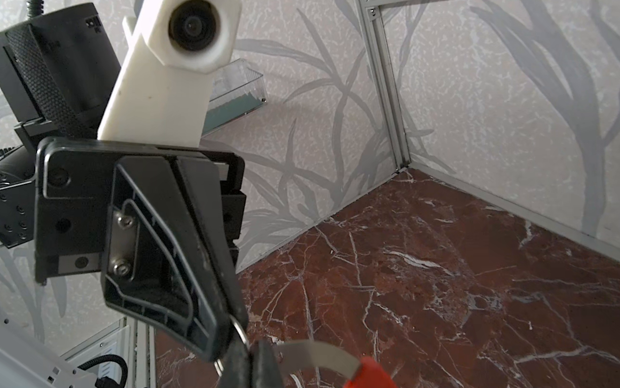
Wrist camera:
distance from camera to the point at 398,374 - 0.51 metres.
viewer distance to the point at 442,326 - 0.54 metres.
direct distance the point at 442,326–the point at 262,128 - 0.48 metres.
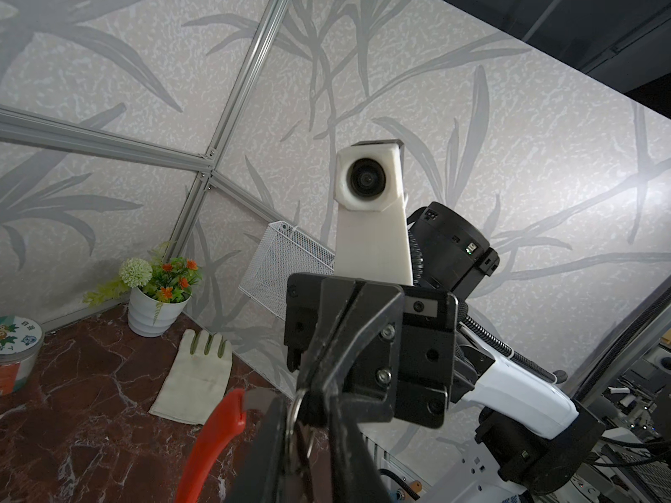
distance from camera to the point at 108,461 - 0.42 metres.
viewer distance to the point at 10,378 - 0.39 metres.
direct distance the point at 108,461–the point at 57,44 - 0.58 metres.
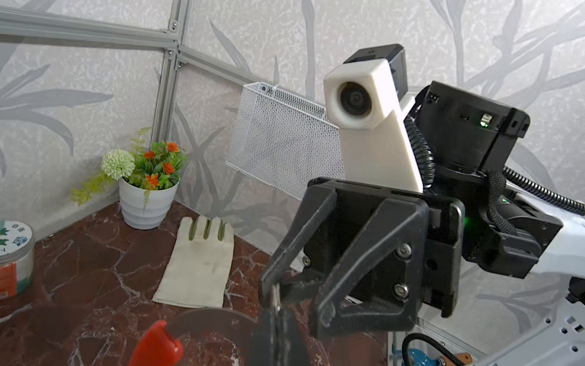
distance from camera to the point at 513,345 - 0.42 metres.
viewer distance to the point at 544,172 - 0.60 metres.
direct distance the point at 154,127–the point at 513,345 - 0.84 metres.
